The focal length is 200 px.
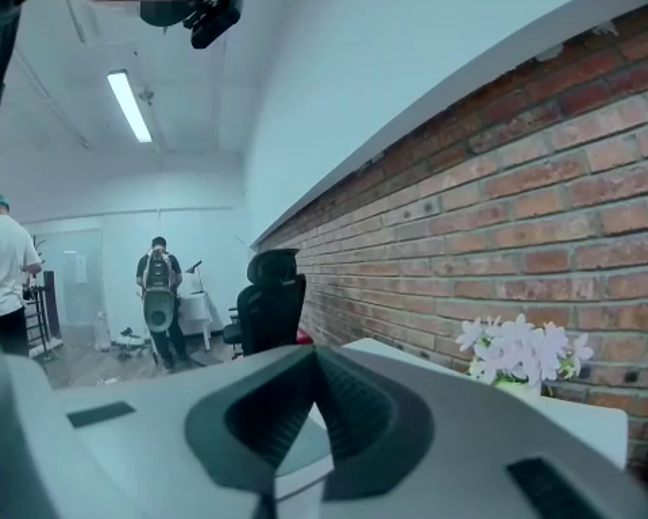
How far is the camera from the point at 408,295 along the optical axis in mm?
682

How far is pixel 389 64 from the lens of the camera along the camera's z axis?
0.422 meters

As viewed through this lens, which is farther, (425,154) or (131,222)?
(131,222)

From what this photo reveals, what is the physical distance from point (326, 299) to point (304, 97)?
1.171 metres

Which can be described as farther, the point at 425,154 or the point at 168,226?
the point at 168,226

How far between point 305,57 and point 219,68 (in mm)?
1580

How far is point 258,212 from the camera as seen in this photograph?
2.215m

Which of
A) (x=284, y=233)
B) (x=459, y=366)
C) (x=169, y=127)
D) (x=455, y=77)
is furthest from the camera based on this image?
(x=169, y=127)

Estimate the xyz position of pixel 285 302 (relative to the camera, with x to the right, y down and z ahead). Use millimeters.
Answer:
(-199, 224, 1046)

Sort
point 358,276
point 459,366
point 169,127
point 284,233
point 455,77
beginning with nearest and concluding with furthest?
point 455,77 < point 459,366 < point 358,276 < point 284,233 < point 169,127

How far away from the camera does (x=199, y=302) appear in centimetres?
255.1

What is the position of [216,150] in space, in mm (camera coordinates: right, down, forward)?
(-1931, -1955, 3104)

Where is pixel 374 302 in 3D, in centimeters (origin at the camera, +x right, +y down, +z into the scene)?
(21.2, 17.8, 84.1)

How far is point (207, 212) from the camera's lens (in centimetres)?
300.4

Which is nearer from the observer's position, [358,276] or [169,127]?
[358,276]

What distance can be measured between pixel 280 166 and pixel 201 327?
2676 millimetres

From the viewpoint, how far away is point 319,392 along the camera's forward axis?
0.102m

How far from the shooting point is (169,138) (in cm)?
248.1

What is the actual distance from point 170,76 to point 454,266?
308.9cm

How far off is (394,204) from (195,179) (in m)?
3.523

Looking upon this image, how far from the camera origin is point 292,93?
1068 mm

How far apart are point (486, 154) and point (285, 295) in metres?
0.979

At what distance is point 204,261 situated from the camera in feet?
9.621
